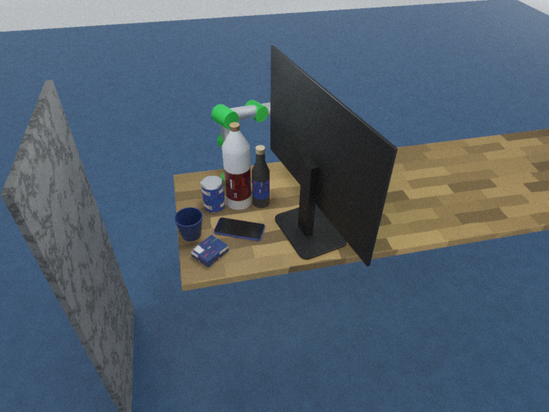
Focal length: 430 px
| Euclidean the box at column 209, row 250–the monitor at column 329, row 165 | 45 cm |
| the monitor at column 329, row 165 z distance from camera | 115 cm |
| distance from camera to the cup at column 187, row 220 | 140 cm |
